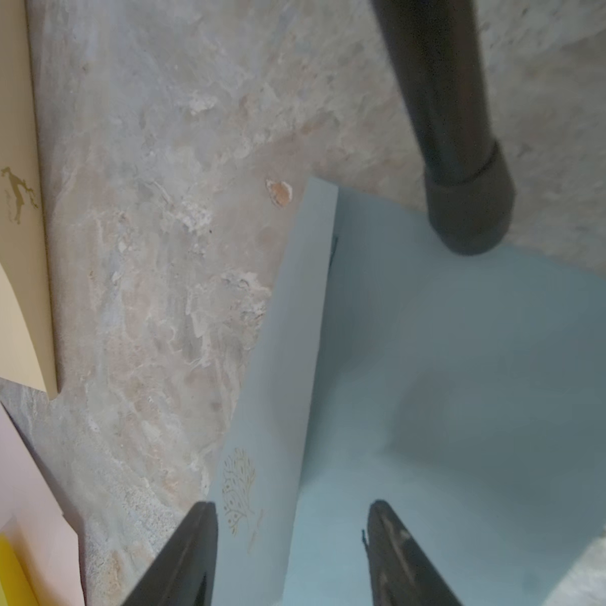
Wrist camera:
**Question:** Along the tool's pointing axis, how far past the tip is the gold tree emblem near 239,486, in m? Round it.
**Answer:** That'd be 0.04 m.

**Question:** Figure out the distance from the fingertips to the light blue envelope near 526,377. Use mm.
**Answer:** The light blue envelope near 526,377 is 74 mm away.

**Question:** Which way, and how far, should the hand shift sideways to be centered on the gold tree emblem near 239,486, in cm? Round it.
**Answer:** 2 cm to the left.

